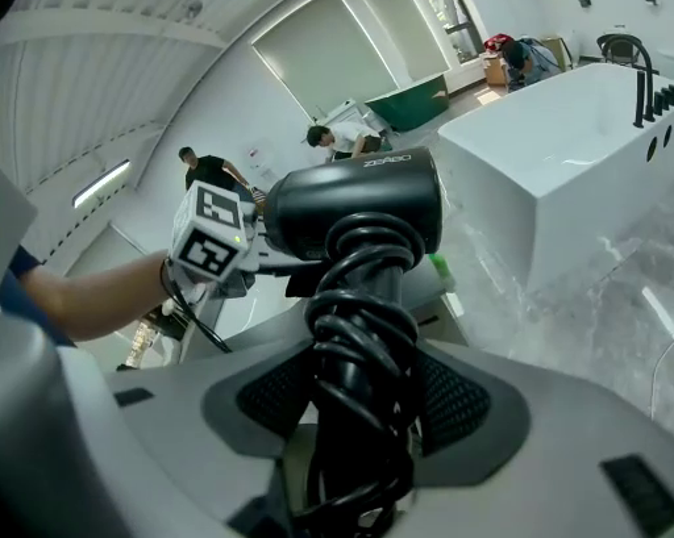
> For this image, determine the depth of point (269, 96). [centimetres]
Roughly 256.7 cm.
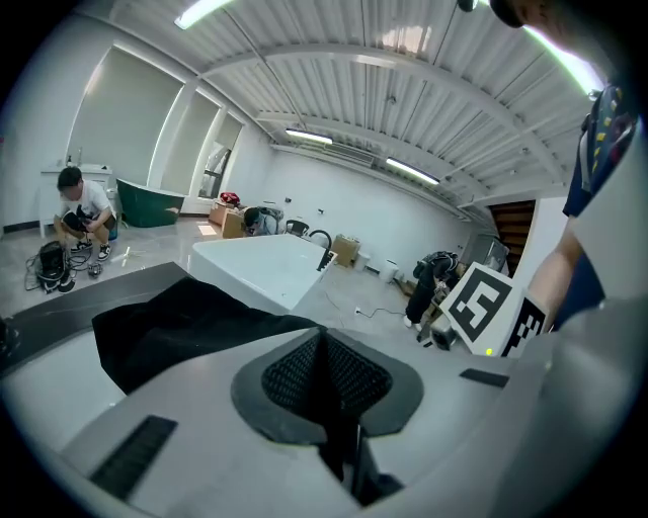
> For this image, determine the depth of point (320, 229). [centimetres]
Roughly 471.6 cm.
